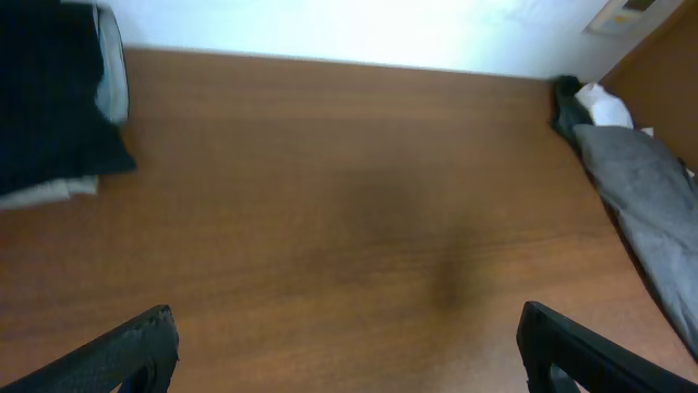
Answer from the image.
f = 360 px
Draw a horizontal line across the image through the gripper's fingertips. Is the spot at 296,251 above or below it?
Above
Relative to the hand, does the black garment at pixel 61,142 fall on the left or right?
Left
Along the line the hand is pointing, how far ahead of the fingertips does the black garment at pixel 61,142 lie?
Approx. 262 millimeters
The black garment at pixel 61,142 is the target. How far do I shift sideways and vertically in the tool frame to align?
284 millimeters left; 31 millimeters down
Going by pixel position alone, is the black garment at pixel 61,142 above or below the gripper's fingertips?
Above
